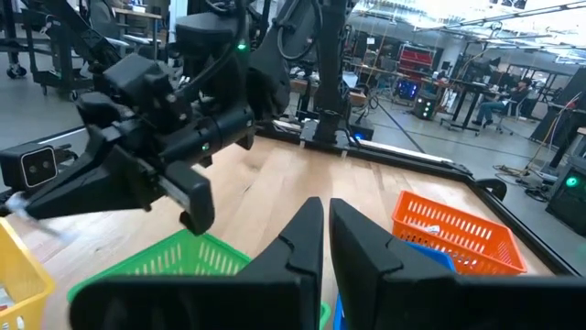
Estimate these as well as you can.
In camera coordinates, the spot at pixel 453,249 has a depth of 0.368 metres.
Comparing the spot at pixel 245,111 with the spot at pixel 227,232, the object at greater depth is the spot at pixel 227,232.
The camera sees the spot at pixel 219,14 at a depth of 0.249 metres.
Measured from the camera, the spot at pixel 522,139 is 3.964 metres away.
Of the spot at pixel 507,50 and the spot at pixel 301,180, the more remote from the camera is the spot at pixel 507,50.
